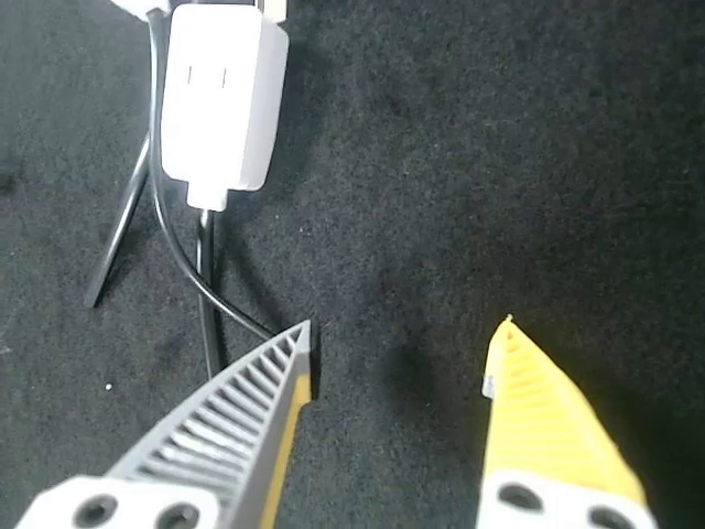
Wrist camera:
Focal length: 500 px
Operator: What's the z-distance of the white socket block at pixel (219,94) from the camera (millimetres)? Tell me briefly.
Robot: 141 mm or so.
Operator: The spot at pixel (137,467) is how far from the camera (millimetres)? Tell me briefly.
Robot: The spot at pixel (137,467) sits about 81 mm away.
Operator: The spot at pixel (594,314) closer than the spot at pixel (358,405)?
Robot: yes
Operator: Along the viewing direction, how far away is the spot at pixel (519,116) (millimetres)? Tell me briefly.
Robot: 131 mm from the camera.
